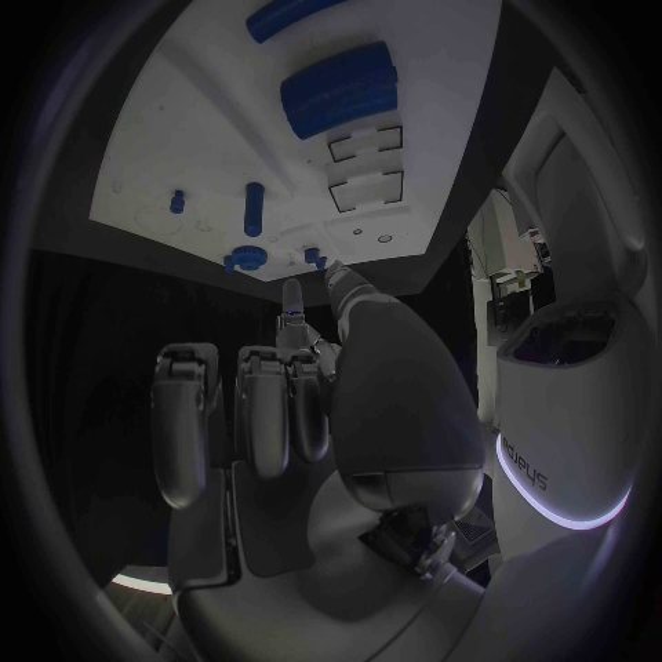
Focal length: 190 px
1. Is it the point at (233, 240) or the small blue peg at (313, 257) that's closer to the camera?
point at (233, 240)
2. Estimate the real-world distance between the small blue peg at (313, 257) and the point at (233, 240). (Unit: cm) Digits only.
13.0
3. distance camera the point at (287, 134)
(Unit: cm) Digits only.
11.1
